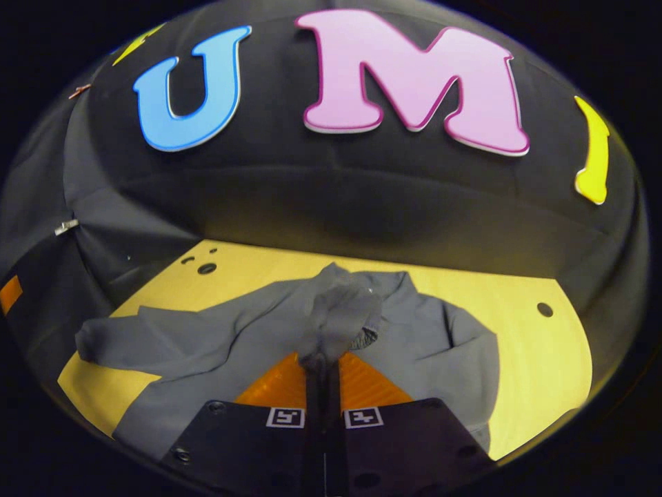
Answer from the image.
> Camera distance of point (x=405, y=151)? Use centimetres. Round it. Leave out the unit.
30
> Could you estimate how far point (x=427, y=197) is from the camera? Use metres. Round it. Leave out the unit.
0.34
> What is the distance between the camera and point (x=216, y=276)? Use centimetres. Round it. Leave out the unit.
47
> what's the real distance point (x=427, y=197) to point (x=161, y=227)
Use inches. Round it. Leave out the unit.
28
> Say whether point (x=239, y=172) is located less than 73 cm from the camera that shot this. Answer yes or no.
Yes.
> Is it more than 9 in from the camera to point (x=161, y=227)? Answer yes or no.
Yes.
